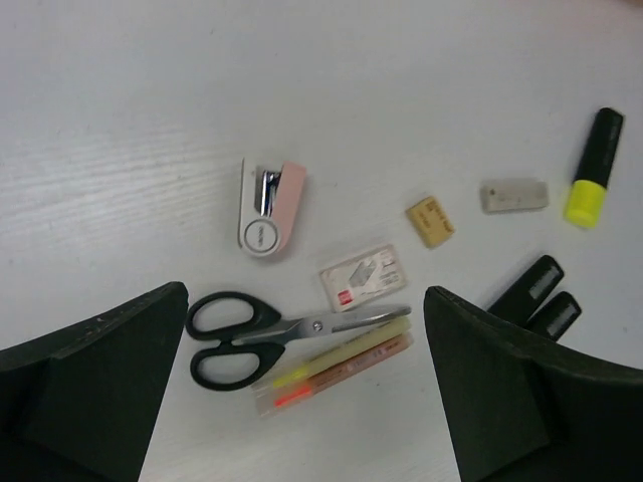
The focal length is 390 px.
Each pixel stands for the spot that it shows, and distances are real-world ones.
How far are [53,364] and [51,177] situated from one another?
21.4cm

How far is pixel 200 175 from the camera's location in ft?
0.865

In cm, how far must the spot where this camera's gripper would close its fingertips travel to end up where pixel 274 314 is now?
12.0

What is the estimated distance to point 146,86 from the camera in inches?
10.21

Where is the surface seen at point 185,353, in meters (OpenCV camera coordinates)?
(-0.086, 0.070, 0.255)

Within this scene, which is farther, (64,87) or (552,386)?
(64,87)

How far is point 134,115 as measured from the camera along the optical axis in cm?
25.7

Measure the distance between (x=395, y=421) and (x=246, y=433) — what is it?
10.6 cm

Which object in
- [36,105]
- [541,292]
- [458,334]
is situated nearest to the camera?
[458,334]

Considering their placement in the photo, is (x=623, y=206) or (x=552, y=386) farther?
(x=623, y=206)

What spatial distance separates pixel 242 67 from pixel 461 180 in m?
0.184

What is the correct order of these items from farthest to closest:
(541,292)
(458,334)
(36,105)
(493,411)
(541,292), (36,105), (458,334), (493,411)

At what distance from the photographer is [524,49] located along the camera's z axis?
1.070ft

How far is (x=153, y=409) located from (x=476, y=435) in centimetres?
9.5

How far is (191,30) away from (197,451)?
28.3 cm

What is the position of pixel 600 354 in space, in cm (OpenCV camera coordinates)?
(23.7, 9.1, 32.5)

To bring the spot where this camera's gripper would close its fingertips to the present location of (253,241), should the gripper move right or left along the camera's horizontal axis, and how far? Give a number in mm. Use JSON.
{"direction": "left", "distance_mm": 34}

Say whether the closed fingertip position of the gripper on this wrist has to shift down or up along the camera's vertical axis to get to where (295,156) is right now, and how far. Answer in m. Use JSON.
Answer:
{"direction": "up", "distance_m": 0.081}

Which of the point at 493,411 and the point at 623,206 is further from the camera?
the point at 623,206

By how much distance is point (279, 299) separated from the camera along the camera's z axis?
0.888 feet

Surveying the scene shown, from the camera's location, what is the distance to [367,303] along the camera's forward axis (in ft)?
0.930

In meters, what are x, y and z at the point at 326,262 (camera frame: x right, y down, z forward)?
(0.006, 0.011, 0.279)

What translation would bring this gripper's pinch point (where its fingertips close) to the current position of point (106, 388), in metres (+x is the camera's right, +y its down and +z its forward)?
(-0.046, 0.018, -0.054)

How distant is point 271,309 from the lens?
263 mm

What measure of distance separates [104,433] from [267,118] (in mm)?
227

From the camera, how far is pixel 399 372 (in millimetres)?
287

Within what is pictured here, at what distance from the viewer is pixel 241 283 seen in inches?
10.45
